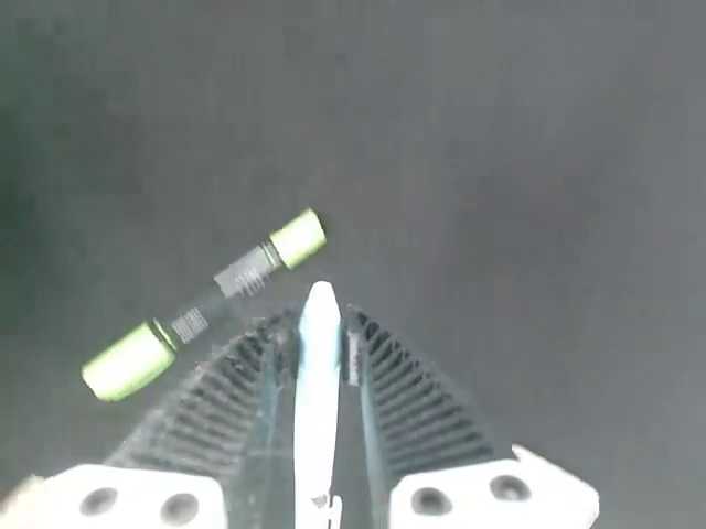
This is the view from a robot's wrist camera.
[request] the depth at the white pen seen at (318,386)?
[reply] The white pen seen at (318,386) sits about 12.8 cm away.
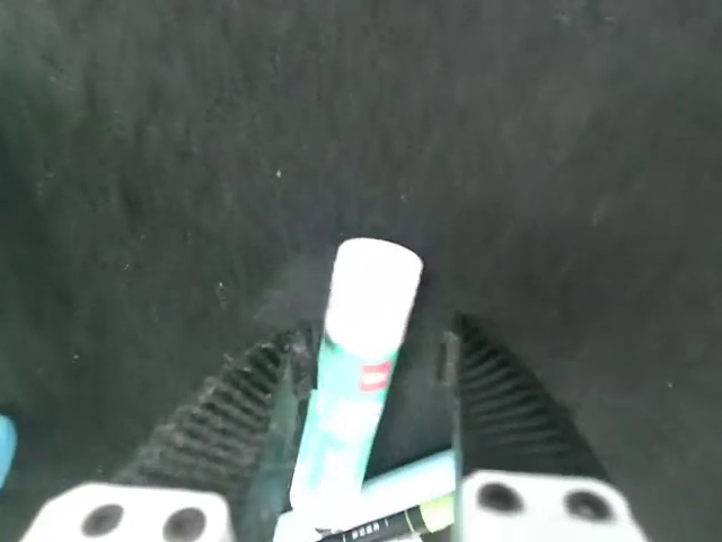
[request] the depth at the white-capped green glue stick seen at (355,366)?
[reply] The white-capped green glue stick seen at (355,366) sits about 12.3 cm away.
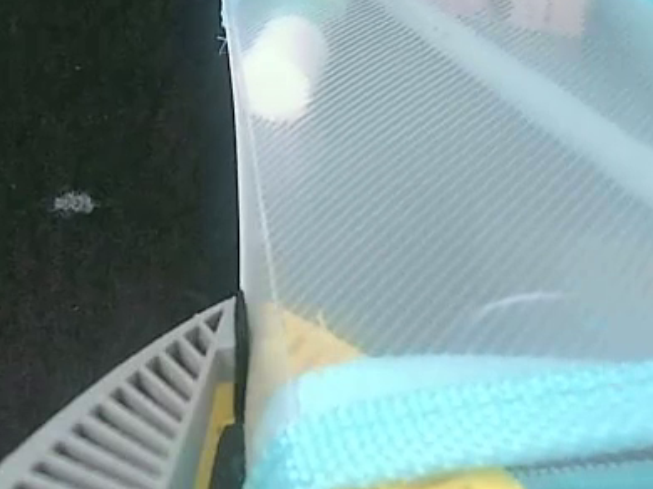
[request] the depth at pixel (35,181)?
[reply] Pixel (35,181) sits about 26.6 cm away.
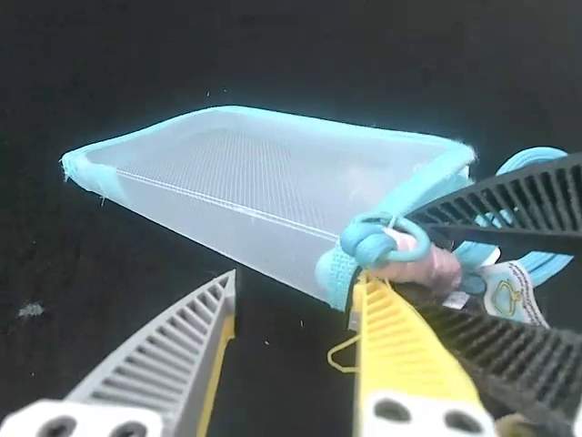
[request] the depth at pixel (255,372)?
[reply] Pixel (255,372) sits about 27.7 cm away.
